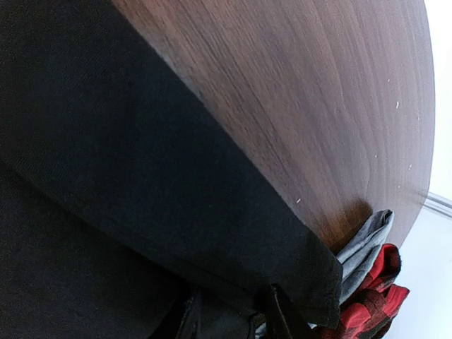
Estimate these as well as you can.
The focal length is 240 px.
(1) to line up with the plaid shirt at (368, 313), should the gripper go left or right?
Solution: right
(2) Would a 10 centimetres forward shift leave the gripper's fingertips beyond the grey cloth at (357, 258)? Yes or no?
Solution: Yes
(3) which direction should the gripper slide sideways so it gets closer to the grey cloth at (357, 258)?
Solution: right
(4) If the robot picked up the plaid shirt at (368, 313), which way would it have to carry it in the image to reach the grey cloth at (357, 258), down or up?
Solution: up
